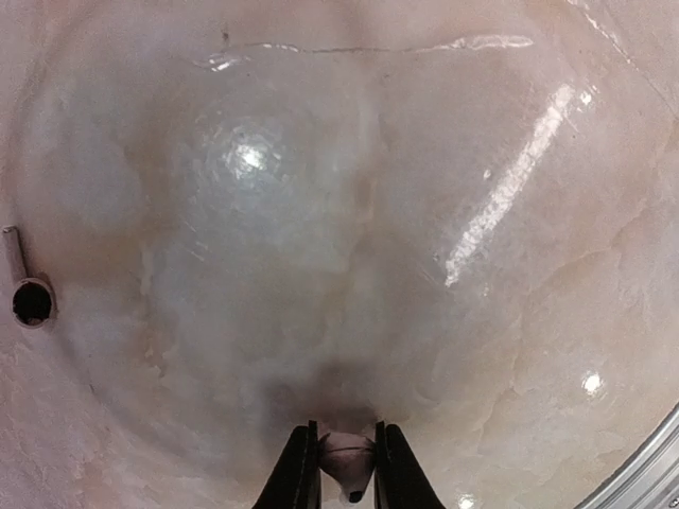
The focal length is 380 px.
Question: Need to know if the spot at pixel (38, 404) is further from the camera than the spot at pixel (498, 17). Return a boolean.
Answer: True

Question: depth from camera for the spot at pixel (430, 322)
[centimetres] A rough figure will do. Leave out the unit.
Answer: 9

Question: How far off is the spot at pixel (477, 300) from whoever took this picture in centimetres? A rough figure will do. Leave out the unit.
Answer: 9

